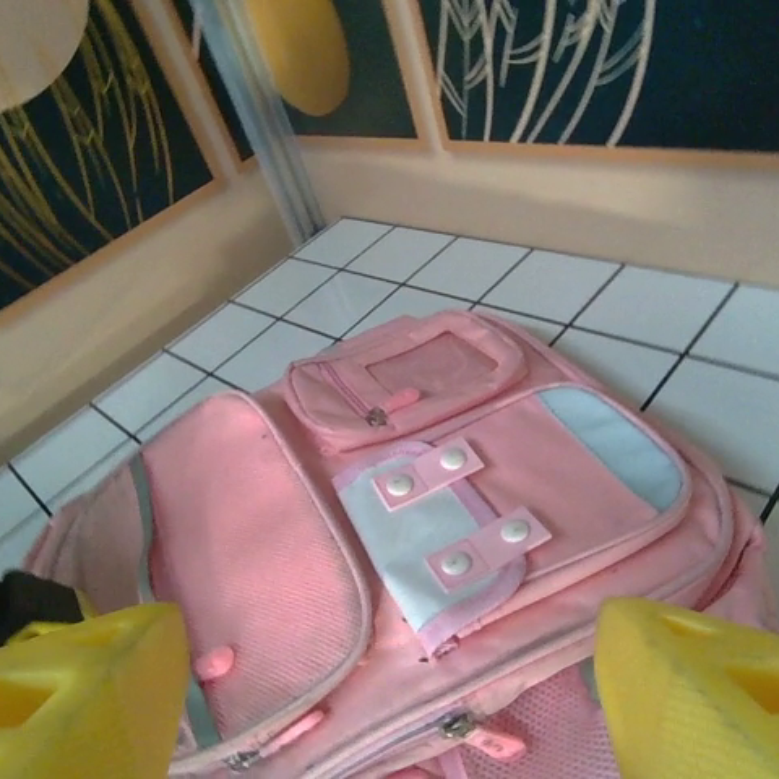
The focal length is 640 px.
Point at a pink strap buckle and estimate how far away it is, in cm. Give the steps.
Location: (515, 534)
Edge pixels: (435, 578), (538, 523)
Size in the image = √((538 − 435)² + (578 − 523)²) = 117 px
Physical size ≈ 5.8 cm
Distance = focal length × physical size / size in the image = 640 × 5.8 / 117 = 31.7 cm
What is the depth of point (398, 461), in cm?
36.6
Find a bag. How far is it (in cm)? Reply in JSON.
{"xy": [393, 534], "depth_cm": 32.9}
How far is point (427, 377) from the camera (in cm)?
44.5
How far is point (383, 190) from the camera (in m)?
0.768
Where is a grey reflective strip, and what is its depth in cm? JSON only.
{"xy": [202, 723], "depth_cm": 28.6}
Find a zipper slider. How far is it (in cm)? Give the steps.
Location: (505, 747)
Edge pixels: (447, 721), (524, 756)
Size in the image = √((524 − 447)² + (756 − 721)²) = 85 px
Physical size ≈ 3.7 cm
Distance = focal length × physical size / size in the image = 640 × 3.7 / 85 = 27.9 cm
